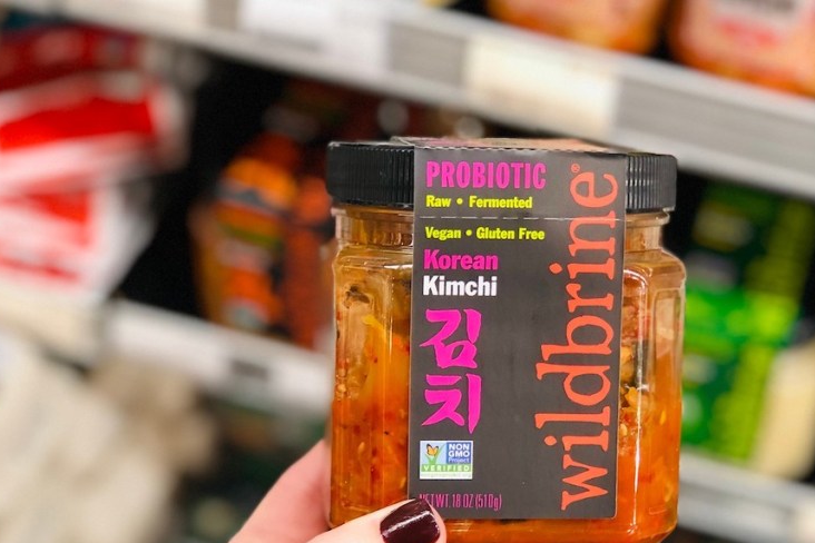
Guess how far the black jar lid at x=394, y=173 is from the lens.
The camera is separated from the black jar lid at x=394, y=173 by 38.6 centimeters.

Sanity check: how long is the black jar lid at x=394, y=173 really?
The estimated length of the black jar lid at x=394, y=173 is 8.9 centimeters.

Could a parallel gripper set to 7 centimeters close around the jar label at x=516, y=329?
Yep.

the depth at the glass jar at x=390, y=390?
The glass jar at x=390, y=390 has a depth from the camera of 39.4 centimeters.

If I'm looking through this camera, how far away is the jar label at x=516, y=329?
From the viewpoint of this photo, the jar label at x=516, y=329 is 39.2 centimeters away.

